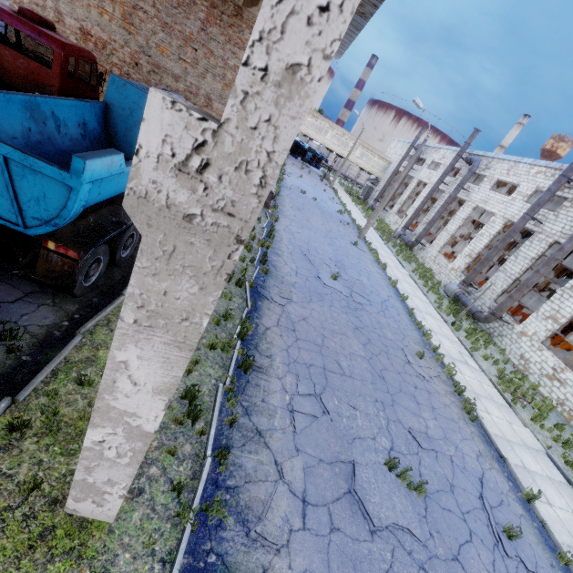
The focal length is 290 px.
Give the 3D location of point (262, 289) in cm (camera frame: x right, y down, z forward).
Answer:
(-85, 9, 1036)

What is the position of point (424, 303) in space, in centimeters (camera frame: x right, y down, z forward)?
(884, 110, 1862)

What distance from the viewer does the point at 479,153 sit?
93.2ft

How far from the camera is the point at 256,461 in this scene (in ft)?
17.5

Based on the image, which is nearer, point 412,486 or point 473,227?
point 412,486

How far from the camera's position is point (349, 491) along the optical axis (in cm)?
573

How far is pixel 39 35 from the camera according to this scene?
911 centimetres

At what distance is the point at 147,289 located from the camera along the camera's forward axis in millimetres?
2048

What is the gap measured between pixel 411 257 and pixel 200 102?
21253mm

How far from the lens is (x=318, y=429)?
6.53 metres

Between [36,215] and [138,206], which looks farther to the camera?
[36,215]

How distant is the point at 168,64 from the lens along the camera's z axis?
12505mm

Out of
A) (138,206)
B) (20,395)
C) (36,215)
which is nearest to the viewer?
(138,206)

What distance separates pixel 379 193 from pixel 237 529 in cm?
4715

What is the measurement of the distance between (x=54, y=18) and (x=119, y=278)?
1270 cm

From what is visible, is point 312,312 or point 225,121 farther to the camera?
point 312,312

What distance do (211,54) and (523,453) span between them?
19.3 metres

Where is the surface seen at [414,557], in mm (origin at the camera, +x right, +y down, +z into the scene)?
(2324, 4912, 5299)

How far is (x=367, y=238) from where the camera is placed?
2681 cm

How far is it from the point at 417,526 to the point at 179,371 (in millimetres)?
6288

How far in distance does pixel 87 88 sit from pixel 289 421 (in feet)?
44.6

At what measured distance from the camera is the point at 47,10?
11.7 m

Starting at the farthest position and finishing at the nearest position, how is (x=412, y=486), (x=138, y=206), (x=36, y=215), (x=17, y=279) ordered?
1. (x=412, y=486)
2. (x=17, y=279)
3. (x=36, y=215)
4. (x=138, y=206)
